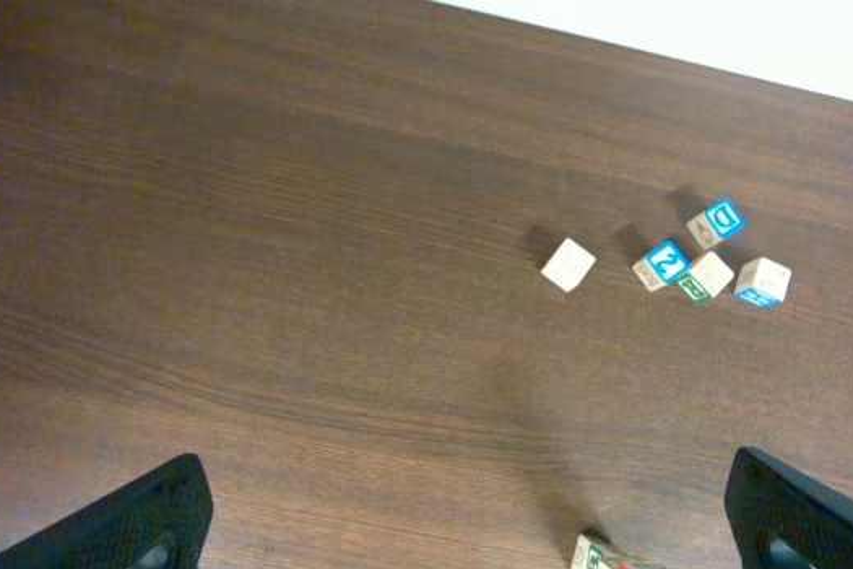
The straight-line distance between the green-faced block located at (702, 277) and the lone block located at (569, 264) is 11.9 centimetres.
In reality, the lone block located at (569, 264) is 3.3 centimetres wide.
